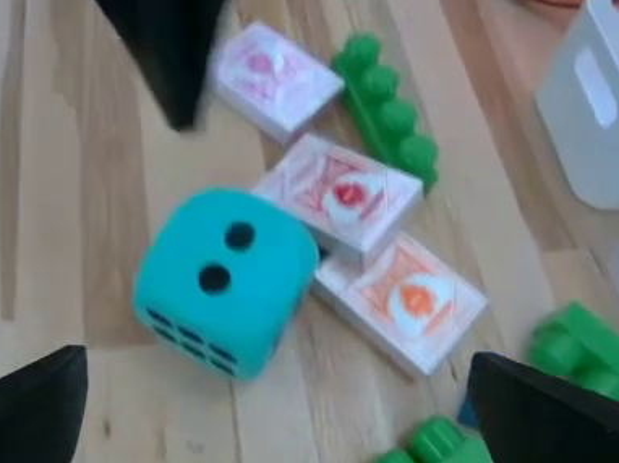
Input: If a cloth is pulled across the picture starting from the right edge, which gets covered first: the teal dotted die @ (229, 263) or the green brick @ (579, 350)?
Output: The green brick.
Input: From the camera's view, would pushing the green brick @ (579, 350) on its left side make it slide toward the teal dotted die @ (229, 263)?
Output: No.
